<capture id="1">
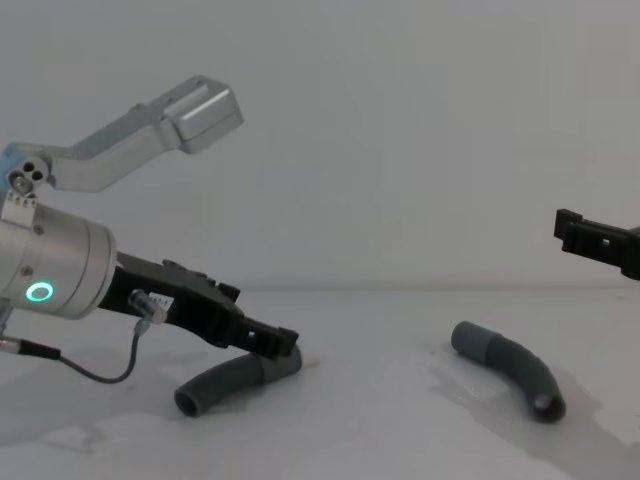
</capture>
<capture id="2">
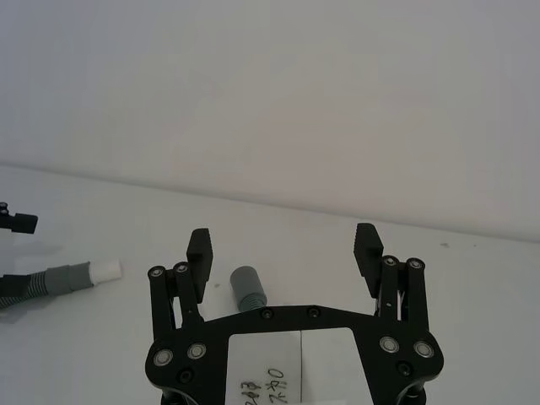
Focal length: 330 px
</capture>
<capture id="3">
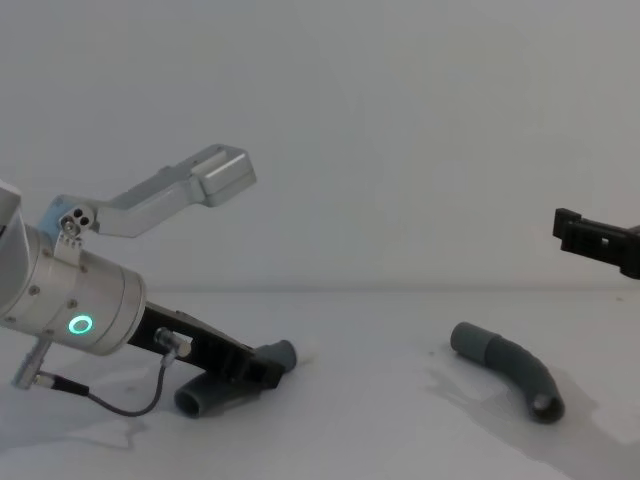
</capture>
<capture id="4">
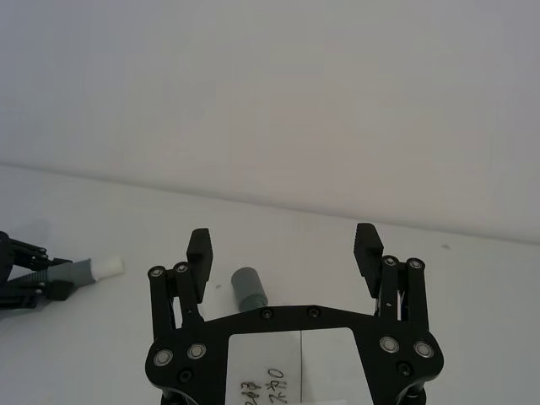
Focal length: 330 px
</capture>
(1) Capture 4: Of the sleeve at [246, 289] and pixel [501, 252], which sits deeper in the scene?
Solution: pixel [501, 252]
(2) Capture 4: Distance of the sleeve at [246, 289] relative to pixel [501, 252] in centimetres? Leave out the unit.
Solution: 32.2
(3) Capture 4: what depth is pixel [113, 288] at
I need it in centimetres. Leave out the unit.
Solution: 32.8
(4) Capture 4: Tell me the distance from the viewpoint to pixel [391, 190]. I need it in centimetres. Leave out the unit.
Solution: 42.0
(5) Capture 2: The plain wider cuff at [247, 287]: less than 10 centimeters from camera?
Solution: Nope.
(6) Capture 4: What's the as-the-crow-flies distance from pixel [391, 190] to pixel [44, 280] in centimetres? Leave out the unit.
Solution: 39.1
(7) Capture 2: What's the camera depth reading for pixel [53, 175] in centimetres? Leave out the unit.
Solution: 50.3
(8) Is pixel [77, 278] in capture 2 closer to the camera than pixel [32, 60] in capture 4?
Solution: Yep.
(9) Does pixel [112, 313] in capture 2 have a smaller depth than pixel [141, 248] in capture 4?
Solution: Yep.
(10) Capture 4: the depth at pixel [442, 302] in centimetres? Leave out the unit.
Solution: 33.2
